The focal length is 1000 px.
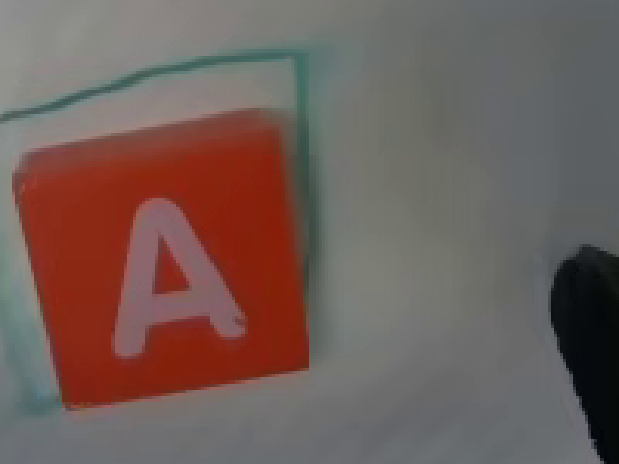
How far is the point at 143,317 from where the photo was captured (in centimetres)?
11.2

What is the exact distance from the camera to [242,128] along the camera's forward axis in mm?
114

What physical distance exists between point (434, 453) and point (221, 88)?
5.8 cm

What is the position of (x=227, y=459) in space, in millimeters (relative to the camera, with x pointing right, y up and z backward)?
(-11, -31, -135)

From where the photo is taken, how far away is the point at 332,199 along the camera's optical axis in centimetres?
12.9

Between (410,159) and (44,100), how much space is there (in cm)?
4.5

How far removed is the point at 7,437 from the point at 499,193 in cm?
7.1

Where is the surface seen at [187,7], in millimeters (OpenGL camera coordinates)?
(-15, 26, -119)

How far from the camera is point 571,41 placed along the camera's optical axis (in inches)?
5.11

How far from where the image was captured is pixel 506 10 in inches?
5.01

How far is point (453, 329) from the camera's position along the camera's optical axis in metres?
0.137

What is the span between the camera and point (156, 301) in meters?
0.112

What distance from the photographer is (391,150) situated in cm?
12.9

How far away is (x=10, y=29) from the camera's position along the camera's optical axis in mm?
116

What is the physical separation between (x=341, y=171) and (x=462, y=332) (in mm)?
27

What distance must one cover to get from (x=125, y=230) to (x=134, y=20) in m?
0.026

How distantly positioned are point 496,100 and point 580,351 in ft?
0.104

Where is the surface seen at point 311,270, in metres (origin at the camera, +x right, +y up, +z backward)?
(0.000, -0.005, -0.131)
